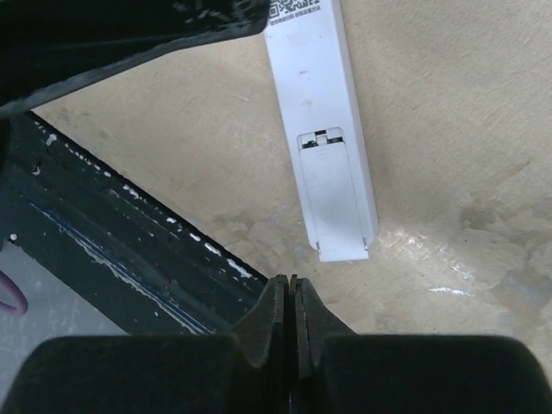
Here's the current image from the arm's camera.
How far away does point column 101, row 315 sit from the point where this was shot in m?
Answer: The camera's distance to point column 101, row 315 comes out to 0.303m.
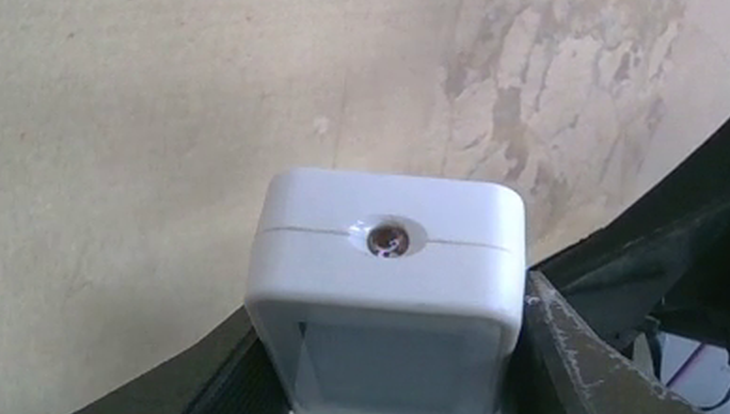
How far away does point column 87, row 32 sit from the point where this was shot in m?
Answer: The camera's distance to point column 87, row 32 comes out to 0.212m.
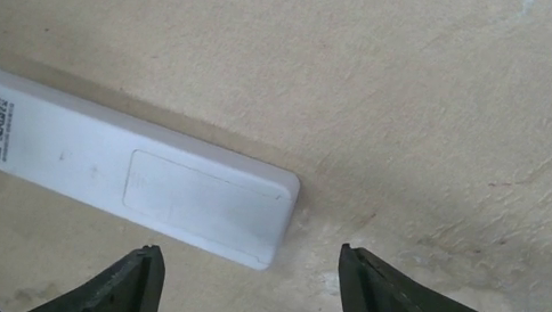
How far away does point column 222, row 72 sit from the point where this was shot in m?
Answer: The camera's distance to point column 222, row 72 comes out to 0.189m.
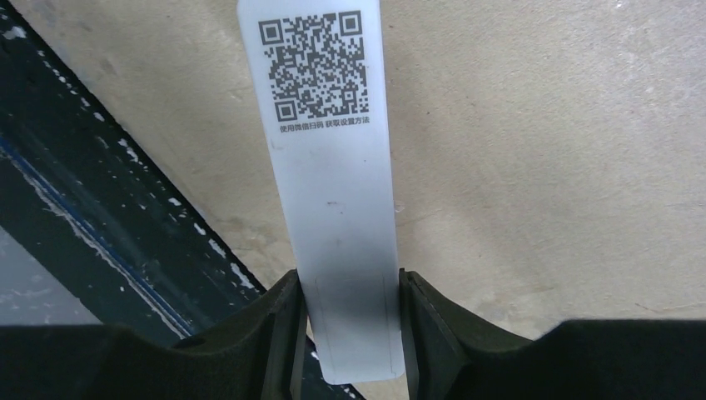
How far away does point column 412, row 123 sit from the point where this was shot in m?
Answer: The camera's distance to point column 412, row 123 comes out to 0.168m.
